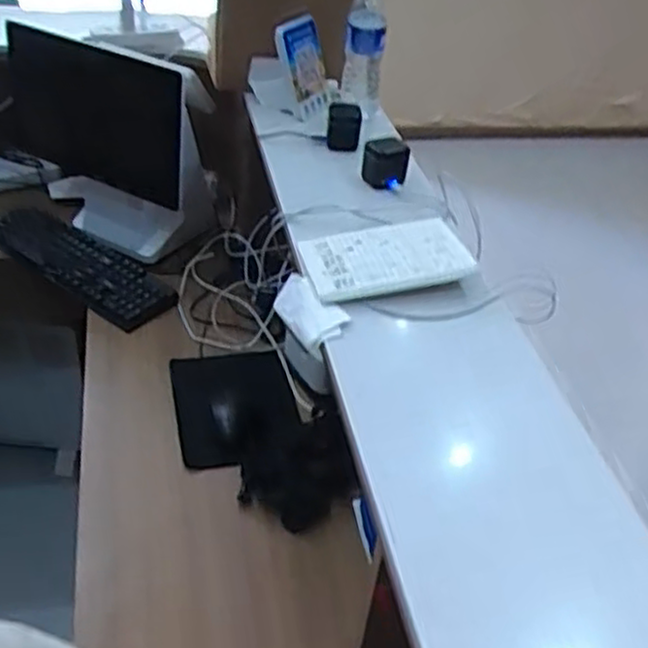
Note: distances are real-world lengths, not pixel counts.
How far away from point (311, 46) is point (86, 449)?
69.4 cm

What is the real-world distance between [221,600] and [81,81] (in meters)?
0.857

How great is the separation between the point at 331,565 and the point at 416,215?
459 millimetres

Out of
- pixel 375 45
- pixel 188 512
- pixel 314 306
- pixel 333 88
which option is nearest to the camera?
pixel 314 306

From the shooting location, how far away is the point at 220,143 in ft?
4.602

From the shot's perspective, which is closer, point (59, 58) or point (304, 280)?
point (304, 280)

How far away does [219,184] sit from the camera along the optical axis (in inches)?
59.13

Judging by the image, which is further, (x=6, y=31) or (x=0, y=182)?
(x=0, y=182)

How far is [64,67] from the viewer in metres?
1.250

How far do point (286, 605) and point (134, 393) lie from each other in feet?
1.251

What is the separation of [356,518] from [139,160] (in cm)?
76.4

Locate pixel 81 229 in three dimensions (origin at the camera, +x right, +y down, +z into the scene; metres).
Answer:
(-0.457, -0.179, 1.426)

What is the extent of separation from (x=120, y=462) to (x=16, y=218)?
62.1cm

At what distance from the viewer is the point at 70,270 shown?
1.308 meters

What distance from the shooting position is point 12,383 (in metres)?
1.712

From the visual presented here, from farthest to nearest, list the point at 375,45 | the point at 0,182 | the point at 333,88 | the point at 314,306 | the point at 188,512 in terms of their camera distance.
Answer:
the point at 0,182
the point at 333,88
the point at 375,45
the point at 188,512
the point at 314,306

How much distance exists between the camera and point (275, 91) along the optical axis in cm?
122.1

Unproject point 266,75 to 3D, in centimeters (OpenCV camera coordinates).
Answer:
(-9.3, -39.8, 122.8)

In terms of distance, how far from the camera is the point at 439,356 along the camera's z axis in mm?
811

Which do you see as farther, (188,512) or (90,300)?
(90,300)

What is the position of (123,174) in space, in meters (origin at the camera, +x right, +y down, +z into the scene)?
(-0.374, -0.280, 1.415)

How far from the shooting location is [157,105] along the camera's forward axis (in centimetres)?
119.9

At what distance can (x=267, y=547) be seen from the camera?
984 millimetres
